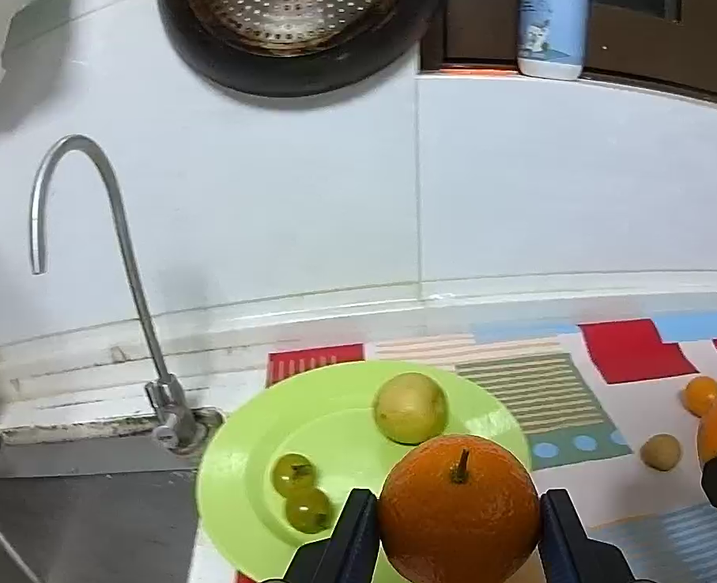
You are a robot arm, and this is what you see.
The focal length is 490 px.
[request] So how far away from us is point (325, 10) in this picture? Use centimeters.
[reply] 30.9
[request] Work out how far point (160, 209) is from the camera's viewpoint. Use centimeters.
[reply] 40.8
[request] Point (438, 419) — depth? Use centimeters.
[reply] 31.5
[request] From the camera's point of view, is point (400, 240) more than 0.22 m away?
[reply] Yep
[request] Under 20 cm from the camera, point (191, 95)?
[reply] Nope
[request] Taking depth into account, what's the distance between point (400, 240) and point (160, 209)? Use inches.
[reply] 8.6
